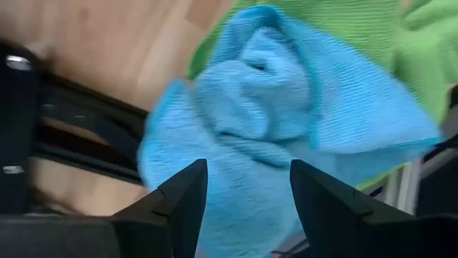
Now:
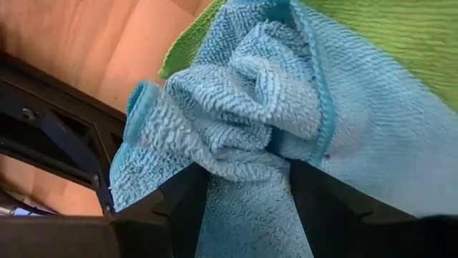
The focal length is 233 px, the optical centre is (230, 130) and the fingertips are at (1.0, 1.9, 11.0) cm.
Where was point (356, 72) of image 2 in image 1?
[325, 55]
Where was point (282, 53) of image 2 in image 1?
[277, 47]
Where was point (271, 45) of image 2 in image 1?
[269, 42]
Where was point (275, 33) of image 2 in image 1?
[270, 35]
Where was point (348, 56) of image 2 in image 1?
[318, 45]
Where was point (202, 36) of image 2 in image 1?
[214, 44]
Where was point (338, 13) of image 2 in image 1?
[307, 18]
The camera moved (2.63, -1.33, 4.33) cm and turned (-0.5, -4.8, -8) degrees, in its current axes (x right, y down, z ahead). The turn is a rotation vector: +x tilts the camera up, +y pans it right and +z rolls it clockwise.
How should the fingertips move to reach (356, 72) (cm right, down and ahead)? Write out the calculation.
In image 1: (325, 55)
Lens distortion: small
Without the rotation = (325, 55) rotated by (0.5, 4.8, 8) degrees = (359, 66)
Disparity in y = 66 - 72 = -6 px, too small to triangulate
Estimated depth ≈ 9.7 cm
Right of the camera = (x - centre x) × depth / focal length = (356 - 230) × 9.7 / 233 = 5.2 cm
Down from the camera = (y - centre y) × depth / focal length = (72 - 130) × 9.7 / 233 = -2.4 cm
From the fingertips = (right, down, depth) - fingertips = (5.2, -2.4, 9.7) - (1.0, 1.9, 11.0) = (4.2, -4.3, -1.3) cm
Is that point where the fingertips would close? no
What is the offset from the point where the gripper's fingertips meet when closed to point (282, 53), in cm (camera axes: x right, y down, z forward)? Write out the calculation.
In image 1: (277, 47)
Lens distortion: small
Without the rotation = (277, 47) rotated by (0.5, 4.8, 8) degrees = (309, 52)
Disparity in x = 309 - 282 = 27 px
Pixels from centre = 309 - 230 = 79 px
Depth = (focal length × move right - pixels from centre × move ahead) / disparity = (233 × 2.63 - 79 × 4.33) / 27 = (612.79 - 342.07) / 27 = 270.72 / 27 = 10.0 cm
Right of the camera = (x - centre x) × depth / focal length = (282 - 230) × 10.0 / 233 = 2.2 cm
Down from the camera = (y - centre y) × depth / focal length = (53 - 130) × 10.0 / 233 = -3.3 cm
From the fingertips = (right, down, depth) - fingertips = (2.2, -3.3, 10.0) - (1.0, 1.9, 11.0) = (1.2, -5.2, -1.0) cm
Is that point where the fingertips would close? no
